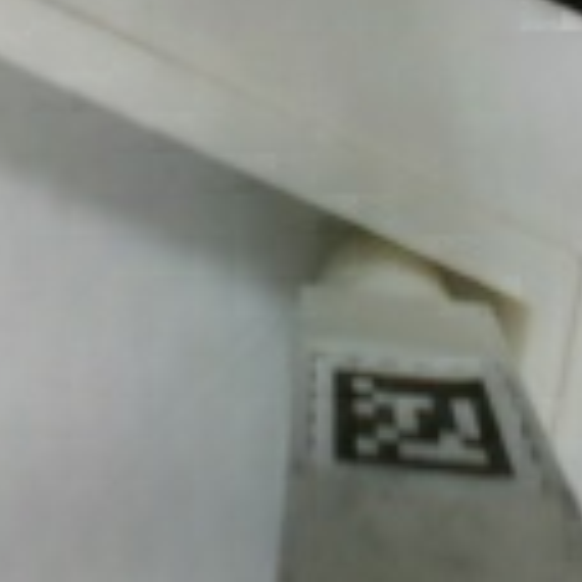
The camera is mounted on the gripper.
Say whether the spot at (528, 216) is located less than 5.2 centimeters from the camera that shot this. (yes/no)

No

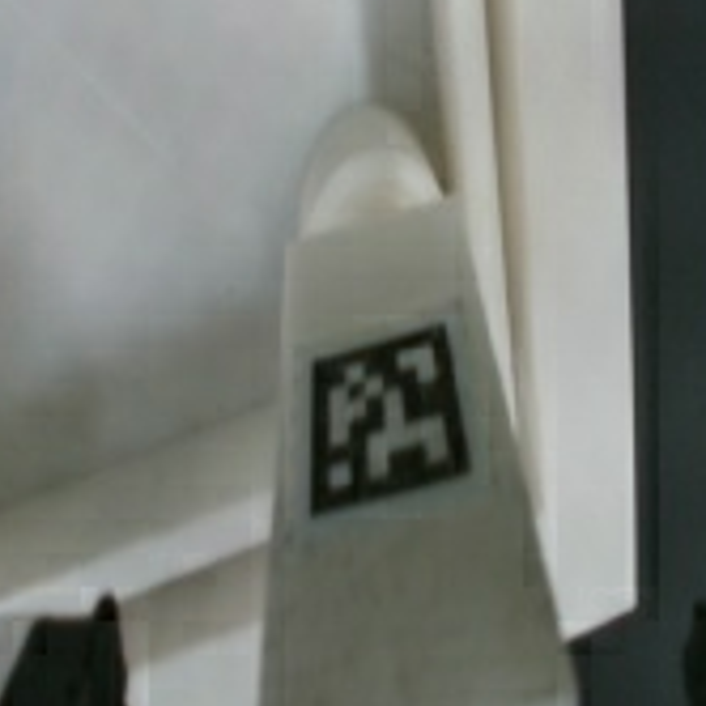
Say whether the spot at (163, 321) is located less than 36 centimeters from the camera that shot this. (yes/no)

Yes

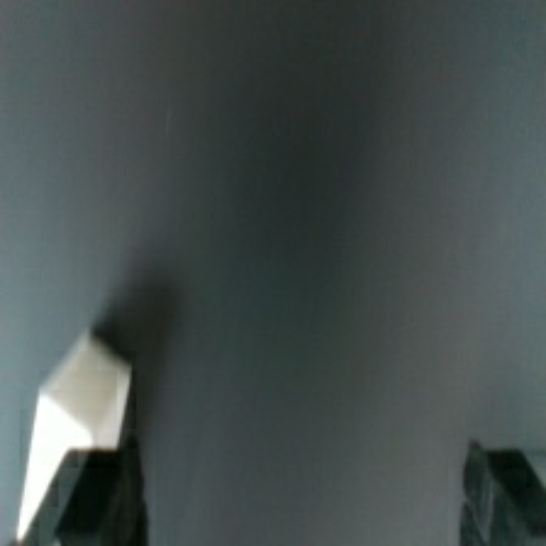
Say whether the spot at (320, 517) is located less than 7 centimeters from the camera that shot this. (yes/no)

No

